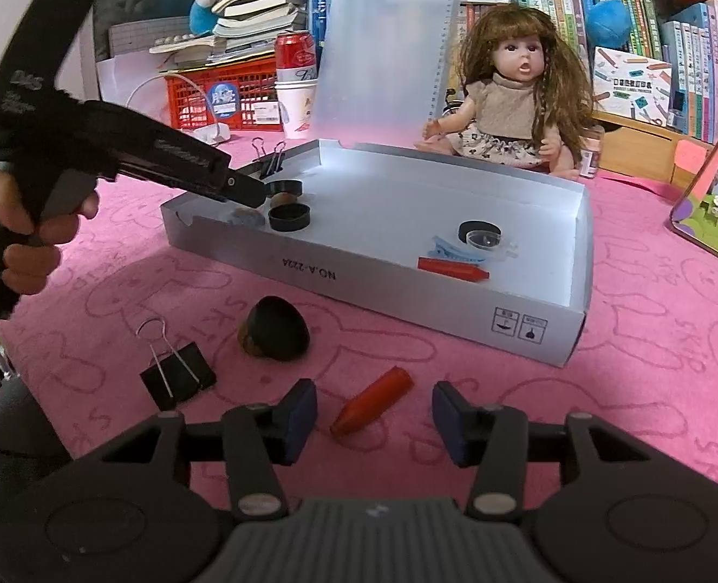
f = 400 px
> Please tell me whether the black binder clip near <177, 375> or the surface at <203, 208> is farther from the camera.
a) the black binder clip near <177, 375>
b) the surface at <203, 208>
b) the surface at <203, 208>
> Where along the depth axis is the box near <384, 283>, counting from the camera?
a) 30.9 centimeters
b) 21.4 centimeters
b) 21.4 centimeters
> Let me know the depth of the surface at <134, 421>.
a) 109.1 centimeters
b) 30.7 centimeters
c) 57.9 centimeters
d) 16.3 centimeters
d) 16.3 centimeters
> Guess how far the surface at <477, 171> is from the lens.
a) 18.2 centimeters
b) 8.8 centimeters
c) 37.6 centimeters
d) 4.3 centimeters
c) 37.6 centimeters
